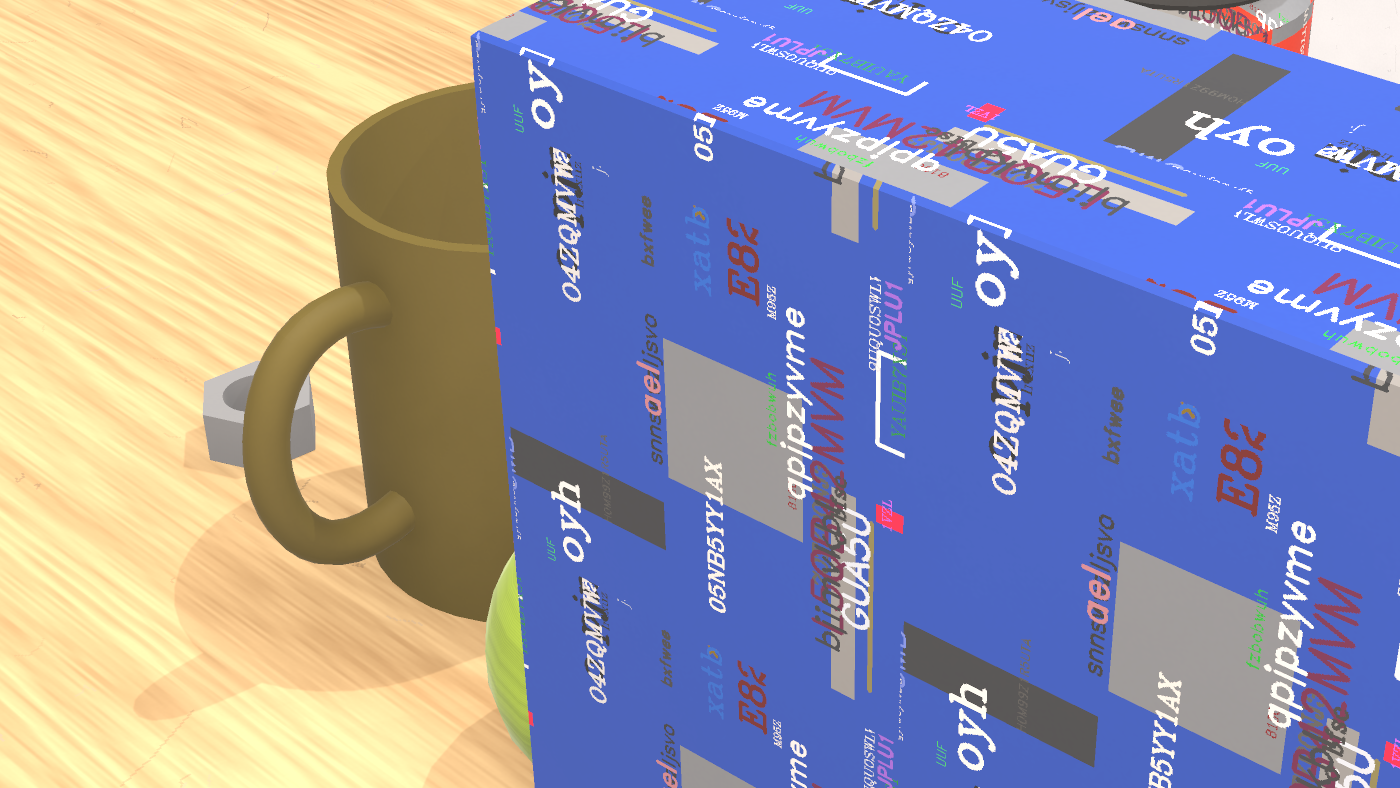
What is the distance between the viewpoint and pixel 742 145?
0.314m

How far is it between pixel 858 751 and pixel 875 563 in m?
0.034

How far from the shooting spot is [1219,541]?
0.290 metres

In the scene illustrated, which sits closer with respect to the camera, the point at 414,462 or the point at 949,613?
the point at 949,613

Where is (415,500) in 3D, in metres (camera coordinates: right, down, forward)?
(-0.062, 0.023, 0.552)

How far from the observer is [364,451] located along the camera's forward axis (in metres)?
0.564

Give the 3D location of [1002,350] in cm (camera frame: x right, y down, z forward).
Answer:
(3.6, -0.5, 30.0)

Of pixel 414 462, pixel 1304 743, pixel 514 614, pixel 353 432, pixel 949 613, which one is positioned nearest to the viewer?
pixel 1304 743

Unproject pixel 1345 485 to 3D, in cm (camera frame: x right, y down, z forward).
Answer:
(7.0, 1.0, 27.5)

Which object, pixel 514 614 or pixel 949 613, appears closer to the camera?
pixel 949 613

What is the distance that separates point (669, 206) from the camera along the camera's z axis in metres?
0.329

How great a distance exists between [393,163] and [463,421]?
0.069 metres

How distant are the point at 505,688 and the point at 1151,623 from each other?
20.8cm

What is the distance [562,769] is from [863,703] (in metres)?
0.077

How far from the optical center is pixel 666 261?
13.15 inches

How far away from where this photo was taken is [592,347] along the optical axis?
1.158ft

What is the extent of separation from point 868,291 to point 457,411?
23.2 centimetres

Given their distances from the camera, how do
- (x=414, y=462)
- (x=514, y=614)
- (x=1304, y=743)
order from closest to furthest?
(x=1304, y=743), (x=514, y=614), (x=414, y=462)

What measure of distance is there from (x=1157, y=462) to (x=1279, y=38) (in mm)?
265

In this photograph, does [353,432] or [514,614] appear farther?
[353,432]

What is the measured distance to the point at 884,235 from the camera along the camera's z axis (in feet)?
1.000

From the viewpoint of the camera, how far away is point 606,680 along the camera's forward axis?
1.271 feet

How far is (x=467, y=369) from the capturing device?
0.525m
